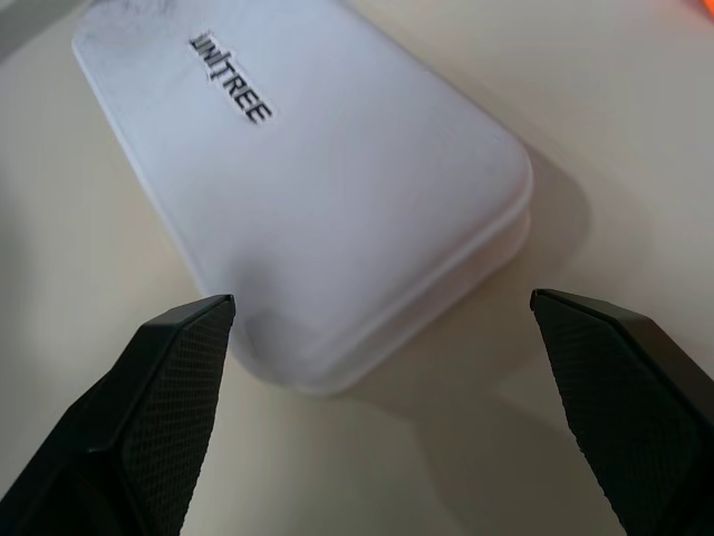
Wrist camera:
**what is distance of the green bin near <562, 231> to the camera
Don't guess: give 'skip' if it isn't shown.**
skip

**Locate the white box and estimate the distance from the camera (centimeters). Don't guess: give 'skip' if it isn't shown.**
<325, 190>, 11.2 cm

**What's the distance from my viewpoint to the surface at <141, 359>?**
6.6 cm

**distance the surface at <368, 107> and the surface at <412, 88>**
1.3 cm

